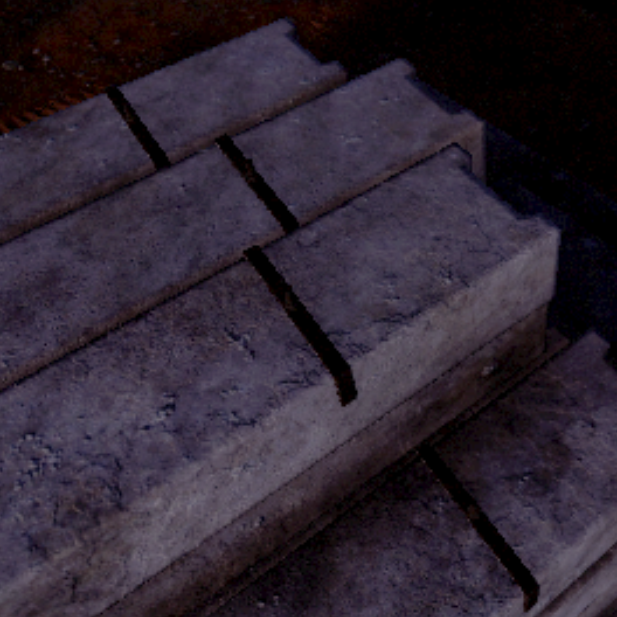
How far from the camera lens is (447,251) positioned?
2458mm

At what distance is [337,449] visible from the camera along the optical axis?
2.60m

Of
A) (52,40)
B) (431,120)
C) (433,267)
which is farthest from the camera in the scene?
(52,40)

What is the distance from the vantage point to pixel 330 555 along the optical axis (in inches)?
109

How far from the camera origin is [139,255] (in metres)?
2.70

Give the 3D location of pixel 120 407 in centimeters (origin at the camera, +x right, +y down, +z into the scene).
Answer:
(-51, 25, 236)

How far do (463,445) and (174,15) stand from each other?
8032mm

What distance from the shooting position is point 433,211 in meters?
2.57

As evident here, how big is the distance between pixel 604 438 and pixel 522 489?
0.37m

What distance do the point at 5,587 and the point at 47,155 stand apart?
1.64m

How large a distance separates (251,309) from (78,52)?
7773mm

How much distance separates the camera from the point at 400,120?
9.47ft

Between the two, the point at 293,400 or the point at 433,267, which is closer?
the point at 293,400

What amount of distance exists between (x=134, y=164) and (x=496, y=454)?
1.76 metres

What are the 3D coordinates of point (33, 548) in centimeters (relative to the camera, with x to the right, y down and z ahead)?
(-66, 56, 217)

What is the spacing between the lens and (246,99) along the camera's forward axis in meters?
3.13

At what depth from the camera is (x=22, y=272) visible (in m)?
2.75

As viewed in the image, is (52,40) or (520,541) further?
(52,40)

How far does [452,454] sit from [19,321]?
1551mm

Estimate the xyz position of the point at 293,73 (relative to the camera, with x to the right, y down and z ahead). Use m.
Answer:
(-0.06, -1.03, 3.19)

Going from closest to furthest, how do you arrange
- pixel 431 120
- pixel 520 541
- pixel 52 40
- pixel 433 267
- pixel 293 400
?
1. pixel 293 400
2. pixel 433 267
3. pixel 520 541
4. pixel 431 120
5. pixel 52 40

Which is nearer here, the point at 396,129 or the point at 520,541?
the point at 520,541

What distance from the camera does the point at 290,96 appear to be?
3.09m
